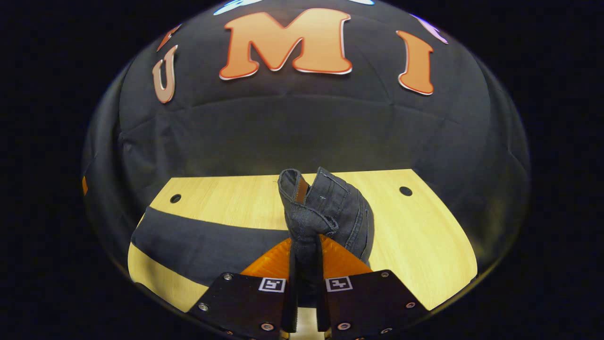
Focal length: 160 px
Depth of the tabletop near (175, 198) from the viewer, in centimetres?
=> It's 44.9 cm away.
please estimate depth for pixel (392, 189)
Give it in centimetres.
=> Pixel (392, 189) sits about 47.1 cm away.
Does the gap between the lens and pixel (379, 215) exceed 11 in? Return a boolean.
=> True
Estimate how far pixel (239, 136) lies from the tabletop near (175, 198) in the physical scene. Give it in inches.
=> Approximately 15.8 in.
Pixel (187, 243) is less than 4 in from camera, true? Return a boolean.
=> False
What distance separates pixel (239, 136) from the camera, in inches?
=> Estimated at 18.0 in.
